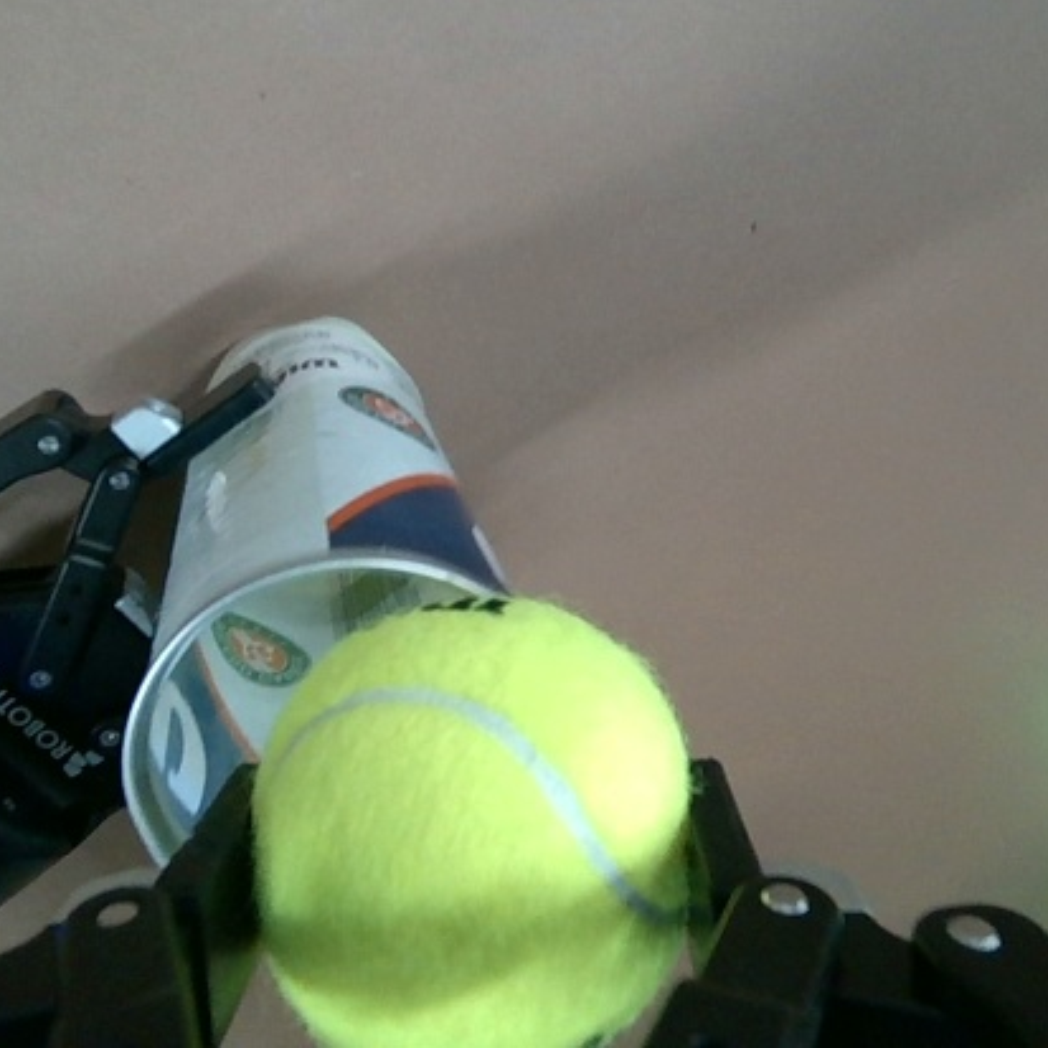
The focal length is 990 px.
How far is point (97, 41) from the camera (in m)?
0.300
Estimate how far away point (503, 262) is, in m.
0.355
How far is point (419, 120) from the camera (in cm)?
33.1
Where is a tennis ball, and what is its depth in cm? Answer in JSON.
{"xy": [470, 787], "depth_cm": 12.2}
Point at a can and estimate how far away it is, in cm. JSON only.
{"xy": [323, 526], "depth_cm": 17.0}
